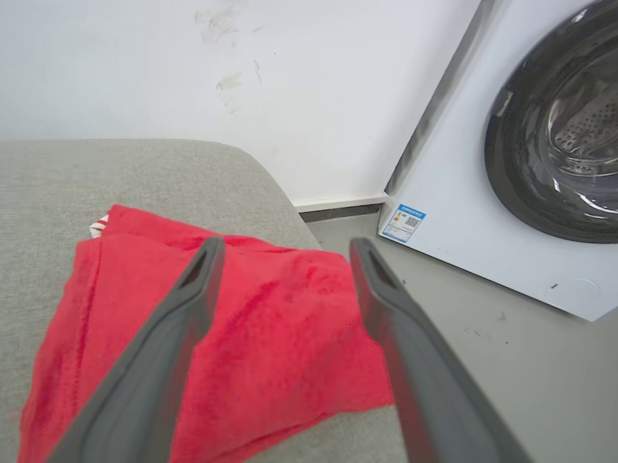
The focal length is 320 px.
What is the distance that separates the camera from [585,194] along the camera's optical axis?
67.9cm

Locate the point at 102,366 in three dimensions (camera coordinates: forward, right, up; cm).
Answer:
(13.9, -9.7, -6.4)

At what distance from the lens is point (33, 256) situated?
0.659 ft

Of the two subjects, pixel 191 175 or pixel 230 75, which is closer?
pixel 191 175

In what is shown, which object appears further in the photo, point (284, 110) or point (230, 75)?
point (284, 110)

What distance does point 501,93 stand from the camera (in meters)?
0.62

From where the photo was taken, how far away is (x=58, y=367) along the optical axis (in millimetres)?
141

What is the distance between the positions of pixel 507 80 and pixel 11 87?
2.686ft

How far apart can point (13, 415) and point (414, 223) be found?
2.704 ft

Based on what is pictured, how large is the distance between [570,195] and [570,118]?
16.0cm

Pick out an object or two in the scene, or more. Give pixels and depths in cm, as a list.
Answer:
- pale floor [515,359]: 78.5 cm
- white wall [65,63]: 41.0 cm
- white washing machine [515,211]: 73.9 cm

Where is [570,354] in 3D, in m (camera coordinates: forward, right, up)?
(0.842, 0.674, -0.316)

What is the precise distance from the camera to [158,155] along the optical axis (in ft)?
1.14

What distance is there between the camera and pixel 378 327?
0.281 ft

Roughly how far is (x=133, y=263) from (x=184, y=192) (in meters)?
0.13

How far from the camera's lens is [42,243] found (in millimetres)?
210

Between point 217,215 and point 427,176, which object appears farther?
point 427,176

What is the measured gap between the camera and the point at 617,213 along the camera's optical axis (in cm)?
68.0
